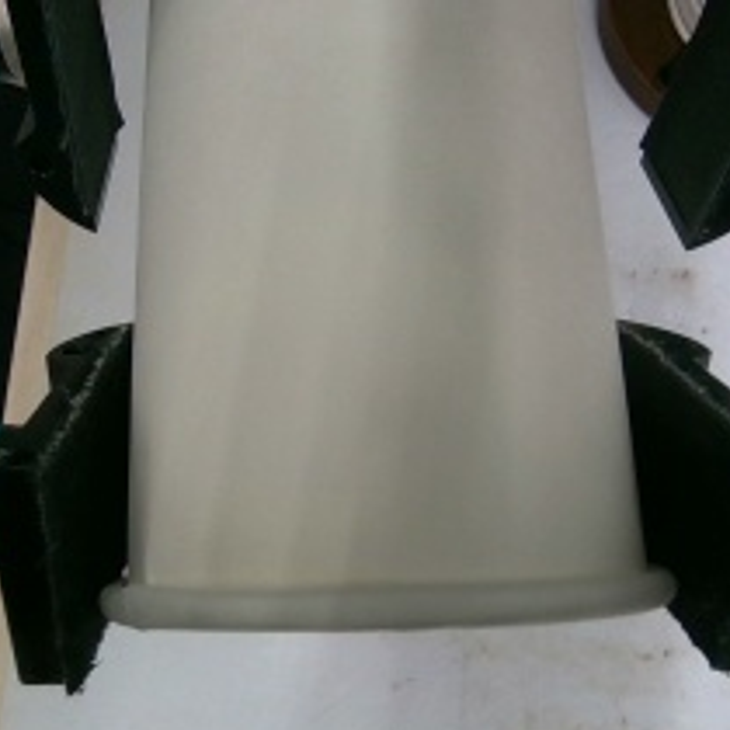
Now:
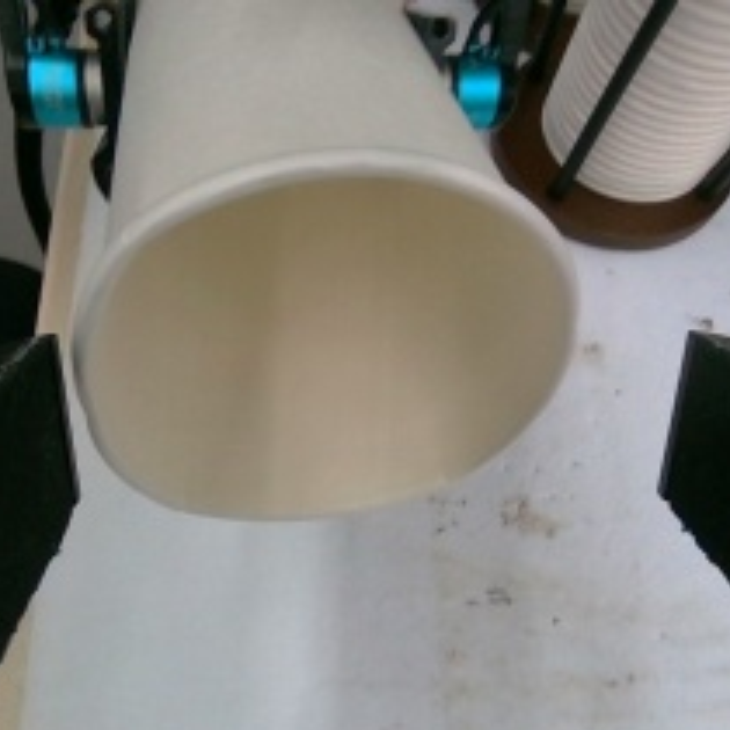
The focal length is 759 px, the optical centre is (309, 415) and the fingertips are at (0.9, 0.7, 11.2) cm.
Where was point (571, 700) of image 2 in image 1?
[600, 669]
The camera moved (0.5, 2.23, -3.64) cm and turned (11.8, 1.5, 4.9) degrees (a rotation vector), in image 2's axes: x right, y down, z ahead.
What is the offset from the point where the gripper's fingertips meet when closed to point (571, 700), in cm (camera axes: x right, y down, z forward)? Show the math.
In image 1: (600, 669)
Lens distortion: small
With the camera's turn undone = (600, 669) rotated by (-11.8, -1.5, -4.9) degrees = (633, 826)
Shift in y = 826 - 700 = 126 px
Pixels from centre = 826 - 415 = 411 px
Depth = (focal length · move down - pixels from centre · move ahead) / shift = (759 · 2.23 - 411 · (-3.64)) / 126 = (1692.57 - (-1496.04)) / 126 = 3188.61 / 126 = 25.3 cm
Right of the camera = (x - centre x) · depth / focal length = (571 - 309) · 25.3 / 759 = 8.7 cm
Down from the camera = (y - centre y) · depth / focal length = (700 - 415) · 25.3 / 759 = 9.5 cm
Offset = (right, down, depth) - fingertips = (8.7, 9.5, 25.3) - (0.9, 0.7, 11.2) = (7.8, 8.8, 14.1) cm
Between the fingers? no
